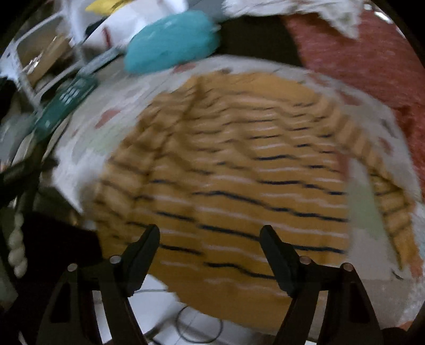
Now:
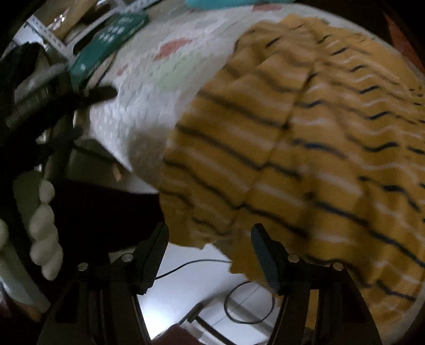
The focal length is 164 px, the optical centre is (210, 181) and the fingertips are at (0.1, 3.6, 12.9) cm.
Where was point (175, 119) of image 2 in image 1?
[100, 176]
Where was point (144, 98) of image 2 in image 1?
[86, 159]
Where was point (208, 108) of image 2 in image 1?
[116, 169]
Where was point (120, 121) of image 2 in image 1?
[72, 175]
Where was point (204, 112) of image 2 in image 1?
[114, 171]
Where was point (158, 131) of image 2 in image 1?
[94, 183]
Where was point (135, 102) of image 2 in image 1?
[81, 161]
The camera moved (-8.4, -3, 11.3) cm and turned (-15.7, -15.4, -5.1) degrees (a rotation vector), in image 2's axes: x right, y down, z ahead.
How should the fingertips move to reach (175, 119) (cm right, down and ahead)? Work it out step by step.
Match in image 1: (100, 176)
Lens distortion: too large to triangulate
Depth by eye: about 17.7 cm
Right of the camera: about -4.0 cm
Down from the camera: about -7.2 cm
From the fingertips = (right, down, depth) - fingertips = (-4.0, -7.2, 17.7) - (0.1, 3.6, 12.9) = (-4.1, -10.8, 4.8) cm
Between the fingers? no
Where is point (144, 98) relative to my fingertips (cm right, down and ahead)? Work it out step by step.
Match in image 1: (86, 159)
Lens distortion: too large to triangulate
Depth by eye: about 20.0 cm
Right of the camera: about -9.4 cm
Down from the camera: about -12.0 cm
From the fingertips = (right, down, depth) - fingertips = (-9.4, -12.0, 20.0) - (0.1, 3.6, 12.9) = (-9.5, -15.6, 7.1) cm
Between the fingers? no
